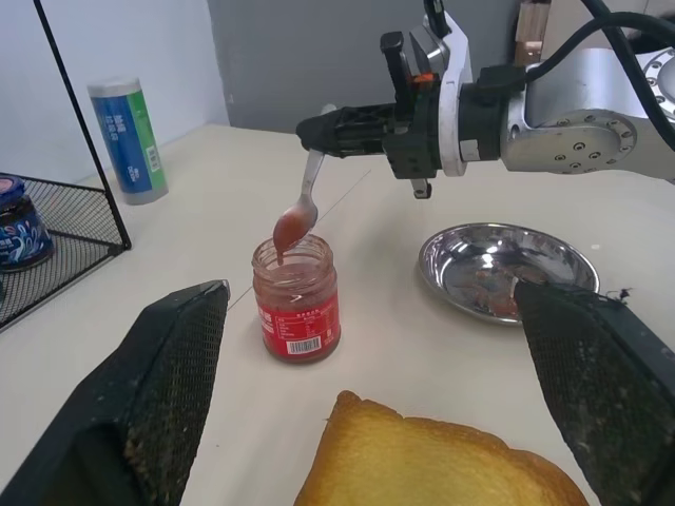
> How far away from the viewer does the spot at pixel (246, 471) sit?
23.1 centimetres, roughly.
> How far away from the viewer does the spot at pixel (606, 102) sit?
21.3 centimetres, roughly.
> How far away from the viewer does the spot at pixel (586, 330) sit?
7.2 centimetres, roughly.
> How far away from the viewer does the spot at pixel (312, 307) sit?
27.2 centimetres, roughly.
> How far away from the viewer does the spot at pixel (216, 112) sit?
87.1 centimetres, roughly.
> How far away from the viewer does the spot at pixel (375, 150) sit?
29.2 centimetres, roughly.
